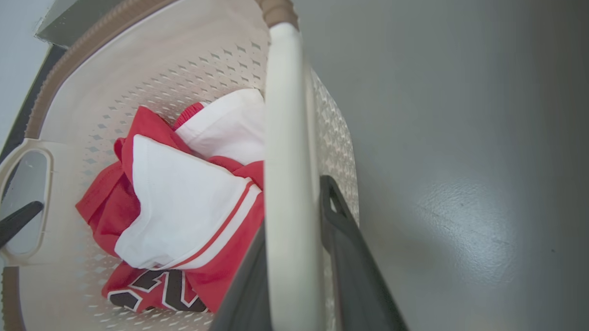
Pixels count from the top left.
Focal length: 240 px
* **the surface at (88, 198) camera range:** 22.5 cm
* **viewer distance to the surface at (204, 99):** 21.8 cm
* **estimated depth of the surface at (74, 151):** 22.3 cm
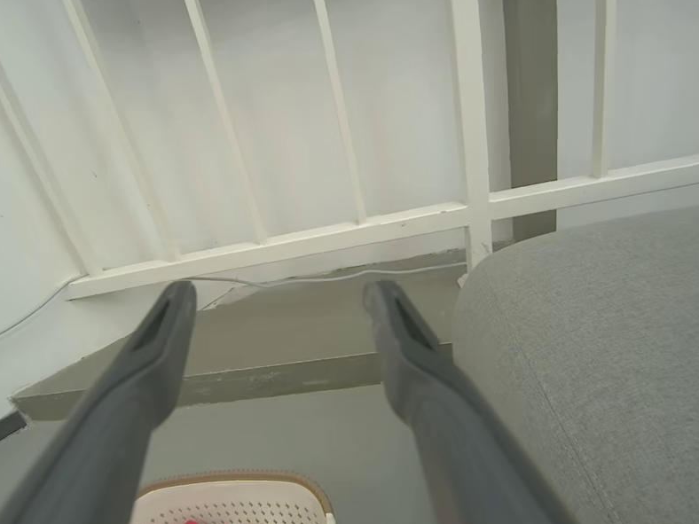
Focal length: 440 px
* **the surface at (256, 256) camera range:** 84.9 cm
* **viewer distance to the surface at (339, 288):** 101.7 cm
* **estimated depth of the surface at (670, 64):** 81.8 cm
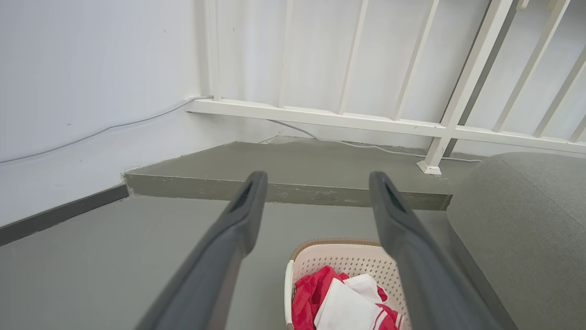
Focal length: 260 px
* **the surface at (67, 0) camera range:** 49.4 cm
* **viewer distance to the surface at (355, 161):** 95.4 cm
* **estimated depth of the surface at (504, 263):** 47.7 cm
